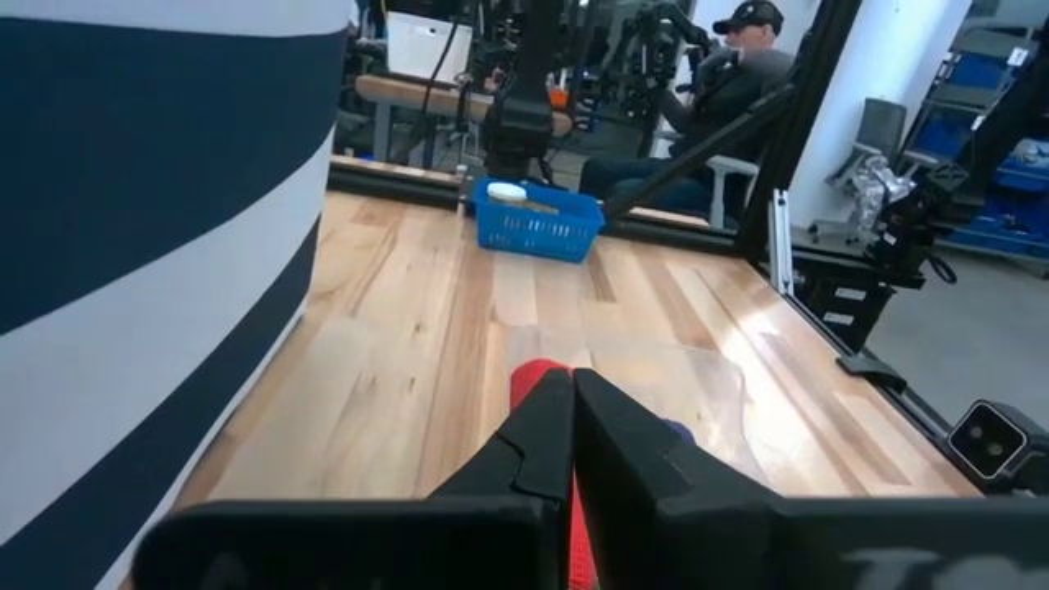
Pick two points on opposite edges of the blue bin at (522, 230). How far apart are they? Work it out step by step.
Actual span ≈ 14.2 cm
Edge pixels: (476, 210), (598, 229)
Span in the image = √((598 − 476)² + (229 − 210)²) = 123 px
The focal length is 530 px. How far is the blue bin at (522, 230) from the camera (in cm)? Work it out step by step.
Depth = focal length × actual span ÷ span in the image = 530 × 14.2 ÷ 123 = 61.2 cm
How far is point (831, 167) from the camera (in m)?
4.852
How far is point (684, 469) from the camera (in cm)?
6.4
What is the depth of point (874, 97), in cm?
459.4
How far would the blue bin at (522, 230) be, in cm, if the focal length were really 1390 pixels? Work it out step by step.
Depth = focal length × actual span ÷ span in the image = 1390 × 14.2 ÷ 123 = 160.5 cm
